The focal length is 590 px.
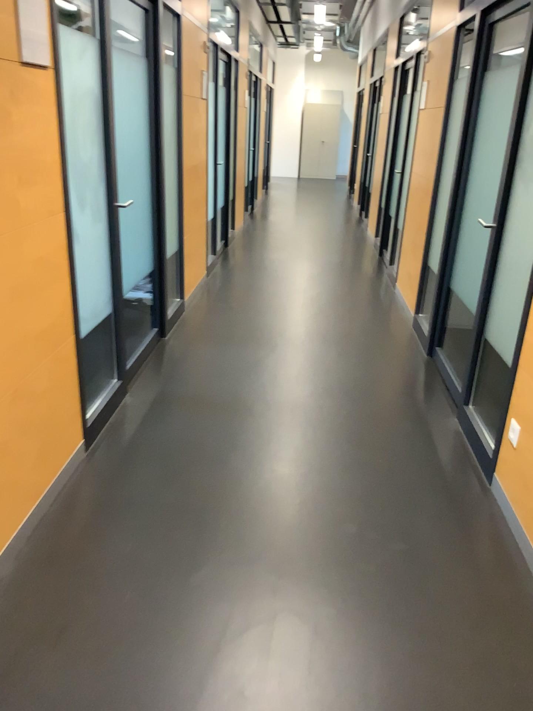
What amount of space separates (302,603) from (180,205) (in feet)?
11.0

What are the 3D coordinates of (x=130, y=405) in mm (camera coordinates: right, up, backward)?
(-725, -275, -3127)

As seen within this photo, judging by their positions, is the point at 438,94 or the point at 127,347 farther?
the point at 438,94

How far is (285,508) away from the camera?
7.81 ft

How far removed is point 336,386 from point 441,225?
1.31 metres

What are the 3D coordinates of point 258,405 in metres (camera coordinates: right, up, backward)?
(-0.05, -0.28, -3.20)

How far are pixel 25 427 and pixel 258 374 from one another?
67.6 inches

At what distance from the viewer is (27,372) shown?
206 centimetres

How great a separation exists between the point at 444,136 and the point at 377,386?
6.11ft

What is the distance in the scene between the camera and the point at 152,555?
2086 millimetres

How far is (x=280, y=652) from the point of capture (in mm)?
1725

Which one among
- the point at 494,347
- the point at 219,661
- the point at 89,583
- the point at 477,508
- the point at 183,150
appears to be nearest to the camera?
the point at 219,661

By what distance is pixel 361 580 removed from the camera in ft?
6.62

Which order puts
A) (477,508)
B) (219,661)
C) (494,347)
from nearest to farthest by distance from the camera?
(219,661), (477,508), (494,347)

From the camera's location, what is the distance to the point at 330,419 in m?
3.09

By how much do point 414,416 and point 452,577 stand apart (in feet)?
3.97

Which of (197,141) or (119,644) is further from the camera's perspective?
(197,141)

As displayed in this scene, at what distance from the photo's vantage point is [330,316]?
15.5 feet

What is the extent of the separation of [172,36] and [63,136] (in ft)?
6.90

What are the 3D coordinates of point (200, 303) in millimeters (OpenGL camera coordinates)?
(-567, 424, -4949)

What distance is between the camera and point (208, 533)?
2.21 metres

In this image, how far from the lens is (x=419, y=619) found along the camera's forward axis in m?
1.87

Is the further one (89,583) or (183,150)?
(183,150)
